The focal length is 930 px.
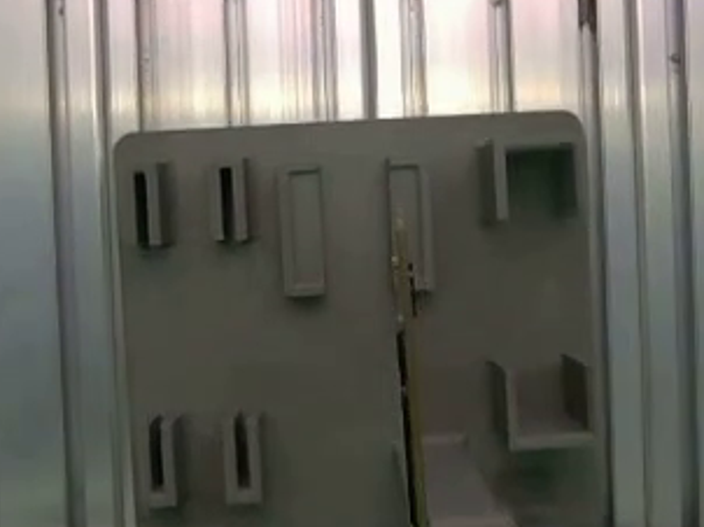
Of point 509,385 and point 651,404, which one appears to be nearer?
point 509,385

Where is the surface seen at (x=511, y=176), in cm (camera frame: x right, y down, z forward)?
(7.1, -3.9, 40.7)

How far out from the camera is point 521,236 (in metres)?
0.408

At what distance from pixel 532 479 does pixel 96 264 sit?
0.217 m

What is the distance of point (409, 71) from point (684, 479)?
226mm

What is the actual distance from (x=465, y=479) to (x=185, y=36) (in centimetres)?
22.6

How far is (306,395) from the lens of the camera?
16.16 inches

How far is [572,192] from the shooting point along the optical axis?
1.248 ft

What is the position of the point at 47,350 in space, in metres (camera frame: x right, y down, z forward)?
(-0.136, 0.039, 0.418)

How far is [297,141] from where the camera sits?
405 mm

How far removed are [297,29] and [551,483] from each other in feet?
0.763

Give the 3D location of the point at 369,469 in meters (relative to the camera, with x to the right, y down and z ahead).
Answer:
(0.008, 0.091, 0.412)

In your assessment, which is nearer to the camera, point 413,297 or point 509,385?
point 509,385

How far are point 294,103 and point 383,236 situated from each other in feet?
0.235

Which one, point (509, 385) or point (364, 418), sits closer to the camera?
point (509, 385)

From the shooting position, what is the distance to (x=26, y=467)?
42.0 cm

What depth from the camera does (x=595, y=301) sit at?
418 mm

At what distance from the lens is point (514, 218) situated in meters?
0.408

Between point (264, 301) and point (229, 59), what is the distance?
0.110m

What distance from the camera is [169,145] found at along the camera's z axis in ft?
1.332

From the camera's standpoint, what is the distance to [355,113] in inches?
16.23
